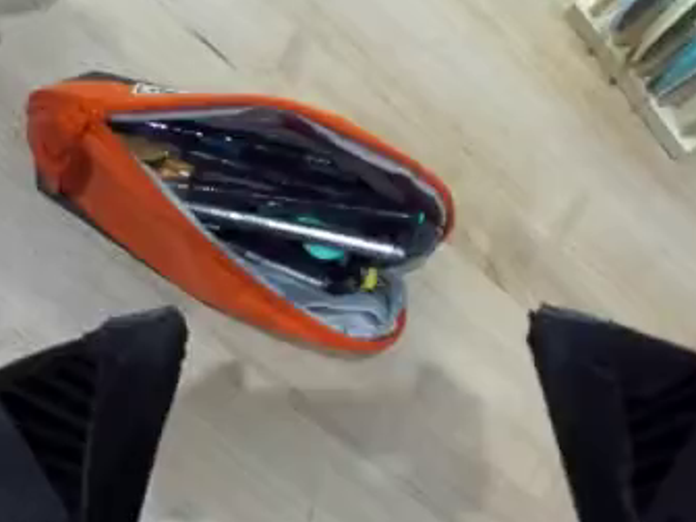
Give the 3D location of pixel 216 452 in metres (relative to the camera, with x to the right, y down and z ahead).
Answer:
(-0.075, 0.110, 0.432)

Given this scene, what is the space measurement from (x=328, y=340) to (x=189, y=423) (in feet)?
0.367

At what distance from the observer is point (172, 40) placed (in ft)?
1.501

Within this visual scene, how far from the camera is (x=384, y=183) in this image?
40.8 centimetres

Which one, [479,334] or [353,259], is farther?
[479,334]

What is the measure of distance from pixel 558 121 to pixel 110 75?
0.284m

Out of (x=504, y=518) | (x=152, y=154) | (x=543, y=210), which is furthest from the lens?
(x=543, y=210)

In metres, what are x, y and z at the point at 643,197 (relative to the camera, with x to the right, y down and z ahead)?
(0.199, -0.043, 0.511)

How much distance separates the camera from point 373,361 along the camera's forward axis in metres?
0.457

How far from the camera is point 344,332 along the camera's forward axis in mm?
381

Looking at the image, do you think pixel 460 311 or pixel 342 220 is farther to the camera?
pixel 460 311

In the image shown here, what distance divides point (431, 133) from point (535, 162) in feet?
0.238

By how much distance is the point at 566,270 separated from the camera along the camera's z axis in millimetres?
492

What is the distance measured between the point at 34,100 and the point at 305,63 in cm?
16.6

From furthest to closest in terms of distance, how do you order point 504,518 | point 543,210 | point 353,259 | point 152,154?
point 543,210 > point 504,518 > point 353,259 > point 152,154

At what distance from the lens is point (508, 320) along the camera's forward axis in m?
0.479

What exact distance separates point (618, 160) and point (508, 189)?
83 millimetres

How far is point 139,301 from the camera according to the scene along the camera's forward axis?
43.4 centimetres

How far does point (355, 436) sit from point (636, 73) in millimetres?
299

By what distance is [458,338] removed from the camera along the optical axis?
0.471m

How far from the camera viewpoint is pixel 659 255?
508 mm

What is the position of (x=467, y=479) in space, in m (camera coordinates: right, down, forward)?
(0.073, 0.134, 0.460)

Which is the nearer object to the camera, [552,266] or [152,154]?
[152,154]
